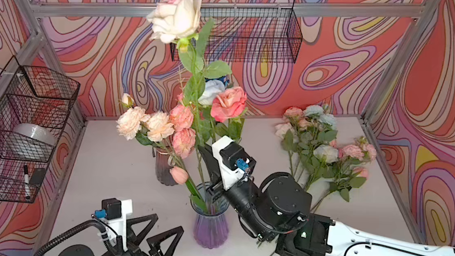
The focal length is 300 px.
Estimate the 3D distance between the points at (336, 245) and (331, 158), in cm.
61.8
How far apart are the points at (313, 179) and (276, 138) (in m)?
0.22
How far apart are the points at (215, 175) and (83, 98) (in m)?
0.88
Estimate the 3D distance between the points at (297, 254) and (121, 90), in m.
0.94
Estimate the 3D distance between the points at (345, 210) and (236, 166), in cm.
70.2
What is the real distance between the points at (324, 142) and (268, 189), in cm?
75.7
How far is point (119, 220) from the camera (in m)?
0.53
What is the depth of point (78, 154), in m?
1.10
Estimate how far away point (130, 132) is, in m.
0.64
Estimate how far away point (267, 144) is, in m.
1.15
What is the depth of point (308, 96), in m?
1.21
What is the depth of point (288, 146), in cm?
112.8
